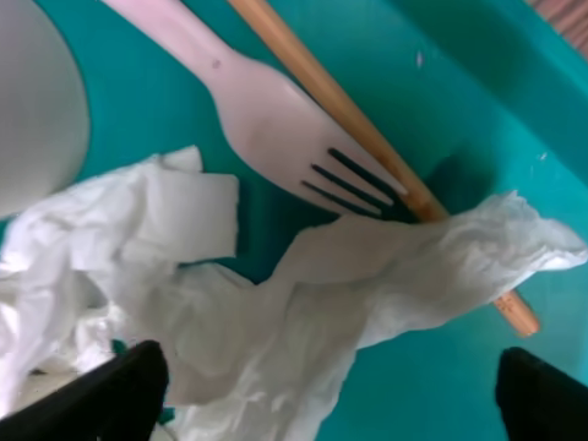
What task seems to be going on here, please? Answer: The gripper seems to be clearing used items and crumpled tissue from a tray.
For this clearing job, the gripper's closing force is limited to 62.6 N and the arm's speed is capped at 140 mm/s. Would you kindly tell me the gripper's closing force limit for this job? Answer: 62.6 N
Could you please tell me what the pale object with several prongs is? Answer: It is a fork that looks like plastic.
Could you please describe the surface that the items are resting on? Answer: They are resting on a smooth teal surface that looks like a tray or shallow bin.
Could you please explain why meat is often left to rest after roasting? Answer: Resting lets the juices settle back through the meat, so less is lost when it is carved.
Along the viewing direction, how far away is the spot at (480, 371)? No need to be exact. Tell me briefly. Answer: About 13 centimeters.
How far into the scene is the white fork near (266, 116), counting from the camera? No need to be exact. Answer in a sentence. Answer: I'd estimate 10 centimeters.
